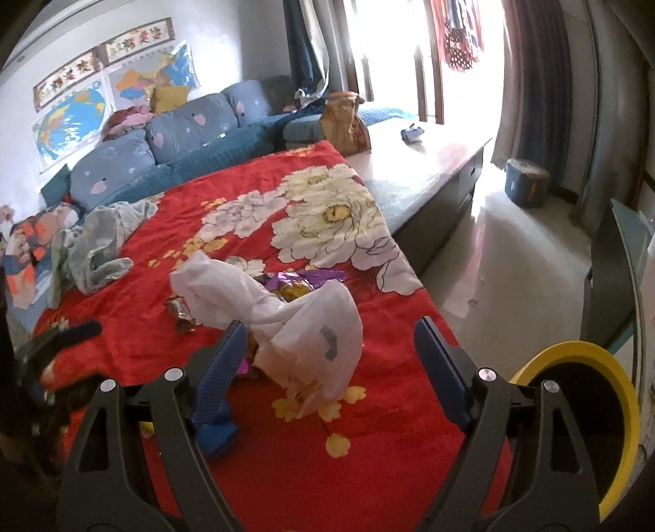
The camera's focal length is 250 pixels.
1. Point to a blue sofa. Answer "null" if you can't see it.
x=184, y=127
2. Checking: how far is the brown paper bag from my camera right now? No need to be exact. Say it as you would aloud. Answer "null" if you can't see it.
Nine hundred thirteen millimetres.
